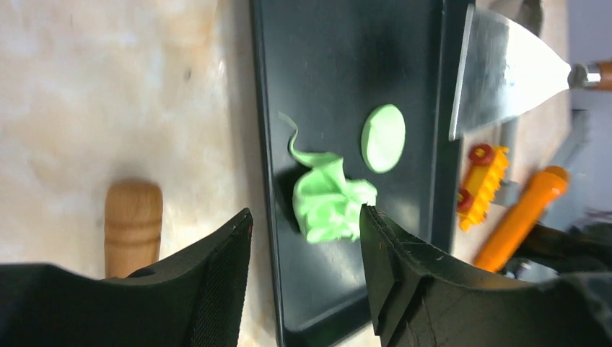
**The surface at (532, 113) farther than the surface at (70, 246) by?
A) 57.1 centimetres B) 31.9 centimetres**
B

**Depth to the surface at (40, 154), please.
A) 27.5 centimetres B) 15.8 centimetres**
B

**Distance of the surface at (105, 97) relative to the surface at (40, 154)?
A) 4.2 centimetres B) 7.9 centimetres**
A

**does the surface at (519, 303) sit closer to the lens than the surface at (443, 223) does
A) Yes B) No**
A

**Next, the distance between the surface at (70, 246) and the surface at (50, 247).**
0.9 centimetres

